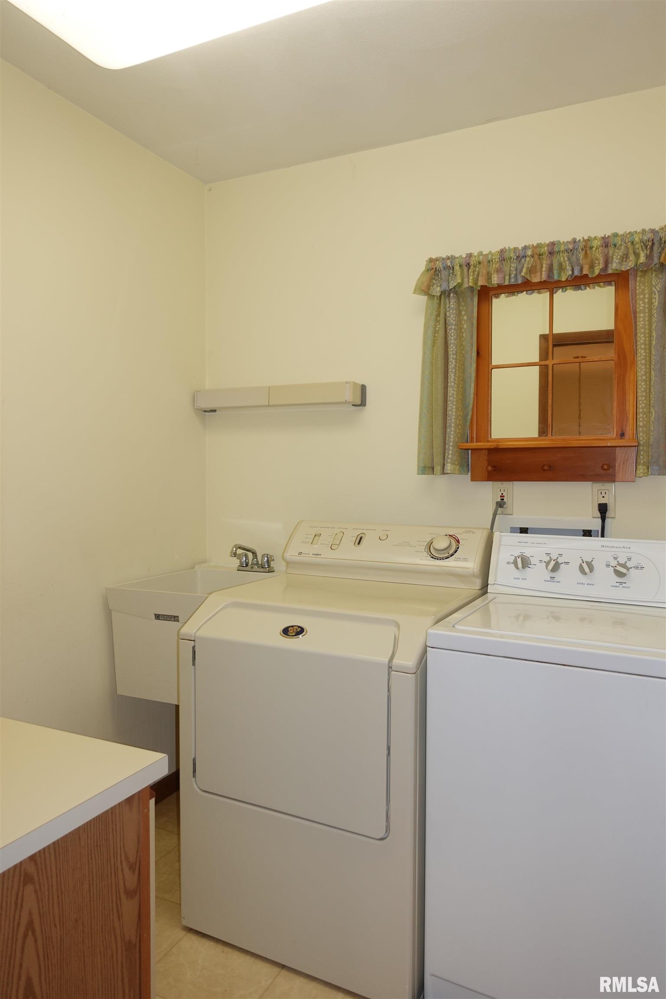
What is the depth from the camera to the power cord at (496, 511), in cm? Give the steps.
Edge pixels: (501, 498), (492, 532)
True span parallel to the image plane ≈ 12.0 cm
Span in the image = √((501 − 492)² + (532 − 498)²) = 35 px
Focal length ≈ 670 px
Depth = focal length × true span ÷ span in the image = 670 × 12.0 ÷ 35 = 229.7 cm
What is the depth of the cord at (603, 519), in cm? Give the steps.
Edge pixels: (603, 502), (603, 538)
True span parallel to the image plane ≈ 11.3 cm
Span in the image = 538 − 502 = 36 px
Depth = focal length × true span ÷ span in the image = 670 × 11.3 ÷ 36 = 210.3 cm
